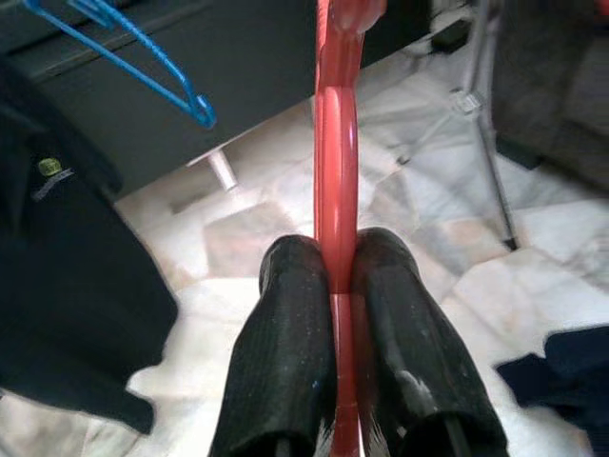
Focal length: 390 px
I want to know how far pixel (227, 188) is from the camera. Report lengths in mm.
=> 1248 mm.
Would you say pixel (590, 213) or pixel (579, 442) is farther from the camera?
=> Pixel (590, 213).
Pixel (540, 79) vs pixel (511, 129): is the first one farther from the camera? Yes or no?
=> No.
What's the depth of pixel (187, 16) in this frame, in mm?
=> 819 mm.
